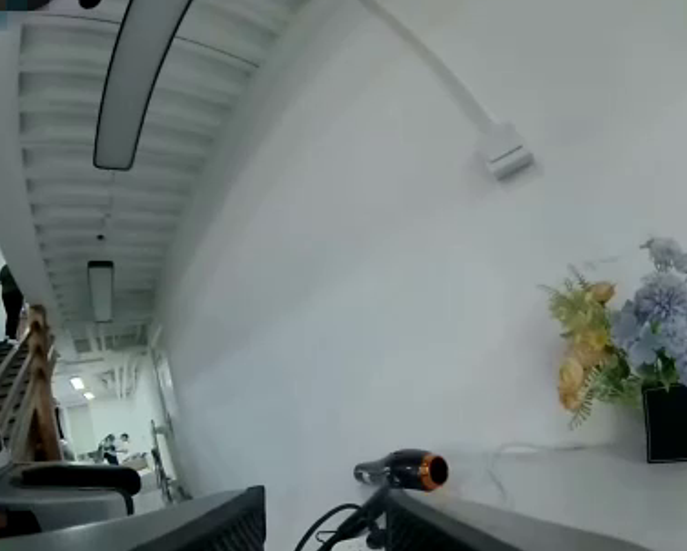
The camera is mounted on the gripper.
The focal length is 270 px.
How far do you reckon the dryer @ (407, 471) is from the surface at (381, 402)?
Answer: 322 millimeters
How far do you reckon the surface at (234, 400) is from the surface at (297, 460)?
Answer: 641 millimeters
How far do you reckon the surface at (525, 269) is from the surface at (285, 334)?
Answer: 853 millimeters
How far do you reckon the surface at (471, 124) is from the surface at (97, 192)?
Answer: 2413 millimeters
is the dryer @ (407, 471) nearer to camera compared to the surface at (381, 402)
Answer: yep
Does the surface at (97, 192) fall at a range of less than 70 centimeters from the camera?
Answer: nope
